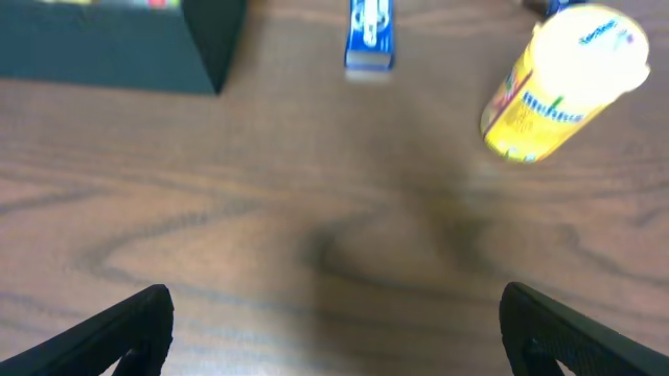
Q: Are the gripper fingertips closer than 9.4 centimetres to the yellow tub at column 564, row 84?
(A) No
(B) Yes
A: (A) No
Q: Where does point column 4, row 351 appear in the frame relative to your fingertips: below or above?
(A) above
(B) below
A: (B) below
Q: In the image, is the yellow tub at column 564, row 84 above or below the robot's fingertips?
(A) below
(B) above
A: (B) above
